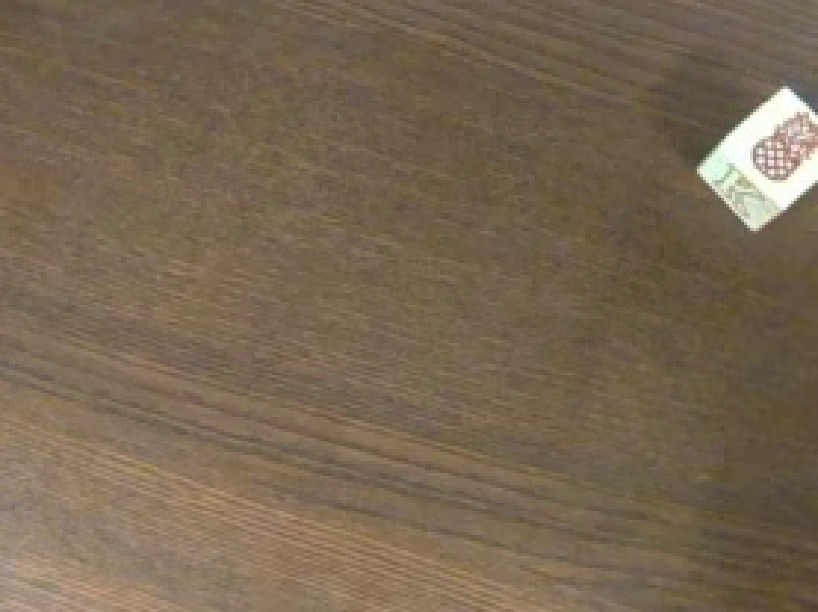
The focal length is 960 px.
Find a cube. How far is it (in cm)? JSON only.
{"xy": [781, 149], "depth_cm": 31.1}
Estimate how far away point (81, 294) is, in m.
0.35
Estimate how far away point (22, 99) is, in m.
0.36
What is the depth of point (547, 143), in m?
0.35
